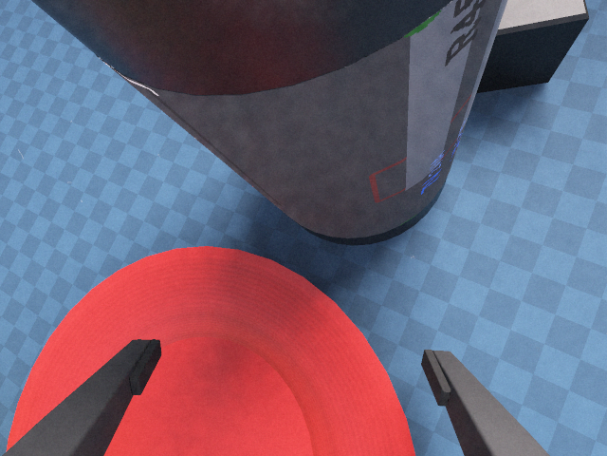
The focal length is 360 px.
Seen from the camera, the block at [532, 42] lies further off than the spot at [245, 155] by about 50 millimetres.
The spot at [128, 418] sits 141 millimetres from the camera.
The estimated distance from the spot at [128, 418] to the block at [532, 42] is 194 millimetres.
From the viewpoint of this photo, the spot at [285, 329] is 126 millimetres away.
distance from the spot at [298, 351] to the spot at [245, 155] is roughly 83 millimetres
